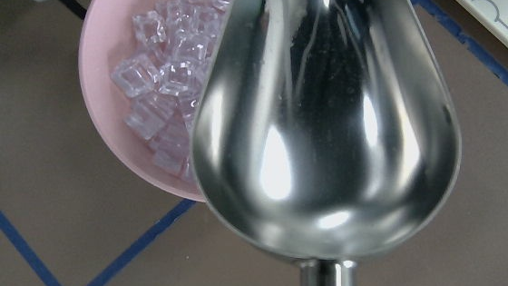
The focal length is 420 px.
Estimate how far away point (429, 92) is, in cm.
13.4
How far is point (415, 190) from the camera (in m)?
0.129
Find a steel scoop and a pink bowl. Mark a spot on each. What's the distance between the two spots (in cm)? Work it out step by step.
Steel scoop: pixel (327, 117), depth ≈ 13.0 cm
Pink bowl: pixel (92, 64), depth ≈ 28.2 cm
Gap across the image ≈ 15.7 cm
Depth gap = 28.2 − 13.0 = 15.2 cm
Distance = √(gap across the image² + depth gap²) = √(15.7² + 15.2²) = 21.9 cm
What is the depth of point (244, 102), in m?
0.129
